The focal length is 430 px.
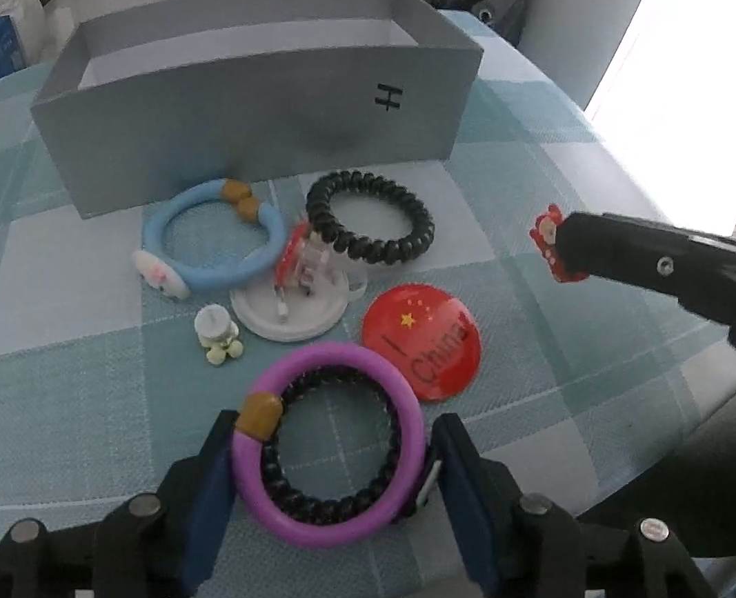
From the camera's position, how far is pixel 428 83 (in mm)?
163

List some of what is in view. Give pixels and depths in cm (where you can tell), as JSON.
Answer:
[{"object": "black coil band", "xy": [314, 506]}, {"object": "white disc", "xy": [296, 312], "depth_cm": 14.2}, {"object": "purple ring", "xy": [330, 443]}, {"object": "glossy red badge", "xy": [423, 340], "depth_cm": 13.8}, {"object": "grey box", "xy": [261, 105], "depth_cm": 15.0}, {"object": "small pale charm", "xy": [217, 333], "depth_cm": 12.8}]

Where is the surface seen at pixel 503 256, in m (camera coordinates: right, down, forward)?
(0.057, -0.018, 0.173)

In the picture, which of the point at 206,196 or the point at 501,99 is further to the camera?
the point at 501,99

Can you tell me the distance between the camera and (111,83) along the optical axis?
115 mm

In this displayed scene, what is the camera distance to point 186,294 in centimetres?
13.5

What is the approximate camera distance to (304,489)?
0.374 ft

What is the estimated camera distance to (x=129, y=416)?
0.381ft

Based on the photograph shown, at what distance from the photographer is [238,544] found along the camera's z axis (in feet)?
0.334

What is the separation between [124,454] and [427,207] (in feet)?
0.497

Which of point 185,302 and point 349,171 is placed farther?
point 349,171

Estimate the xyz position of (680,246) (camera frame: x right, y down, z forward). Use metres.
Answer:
(0.081, -0.015, 0.088)

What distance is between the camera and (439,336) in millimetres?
140

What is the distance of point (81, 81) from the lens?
0.504 ft

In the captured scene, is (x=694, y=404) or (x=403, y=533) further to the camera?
(x=694, y=404)

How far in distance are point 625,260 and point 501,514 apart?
0.078m

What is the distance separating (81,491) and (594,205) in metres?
0.261

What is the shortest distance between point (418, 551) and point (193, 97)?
0.559ft
